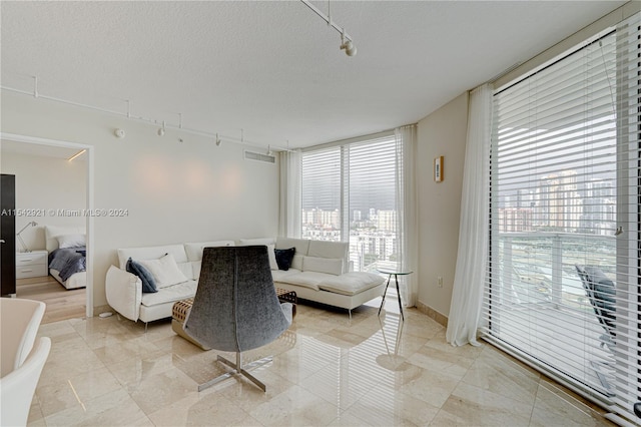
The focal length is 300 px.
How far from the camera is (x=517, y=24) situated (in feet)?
6.88

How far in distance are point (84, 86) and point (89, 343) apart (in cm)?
259

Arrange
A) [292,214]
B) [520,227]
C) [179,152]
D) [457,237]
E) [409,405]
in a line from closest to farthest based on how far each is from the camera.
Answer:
1. [409,405]
2. [520,227]
3. [457,237]
4. [179,152]
5. [292,214]

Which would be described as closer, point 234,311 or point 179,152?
point 234,311

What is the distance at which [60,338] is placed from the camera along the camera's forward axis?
320 cm

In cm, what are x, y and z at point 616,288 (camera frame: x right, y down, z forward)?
(194, 49, 200)

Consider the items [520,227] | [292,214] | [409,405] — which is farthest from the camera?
[292,214]

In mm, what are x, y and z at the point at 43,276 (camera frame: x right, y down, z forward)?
(-5510, 1246, 6062)

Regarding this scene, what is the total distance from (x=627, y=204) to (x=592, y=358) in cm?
121

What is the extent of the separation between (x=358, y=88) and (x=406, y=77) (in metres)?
0.49

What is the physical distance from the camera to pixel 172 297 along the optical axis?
3.58m

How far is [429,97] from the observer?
3.43 meters

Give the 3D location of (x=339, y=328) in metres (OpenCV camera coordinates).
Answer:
(0.22, 1.35, 3.59)

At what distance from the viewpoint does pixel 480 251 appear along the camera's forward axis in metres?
2.98

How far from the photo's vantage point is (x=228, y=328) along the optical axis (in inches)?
84.5

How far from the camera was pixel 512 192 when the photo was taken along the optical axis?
9.29ft

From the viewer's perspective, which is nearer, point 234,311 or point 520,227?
point 234,311

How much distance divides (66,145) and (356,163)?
13.3 feet

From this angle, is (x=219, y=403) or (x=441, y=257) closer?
(x=219, y=403)

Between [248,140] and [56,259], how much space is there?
4234 mm

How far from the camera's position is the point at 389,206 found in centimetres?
488

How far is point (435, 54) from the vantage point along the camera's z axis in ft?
8.15

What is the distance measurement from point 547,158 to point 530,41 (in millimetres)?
909
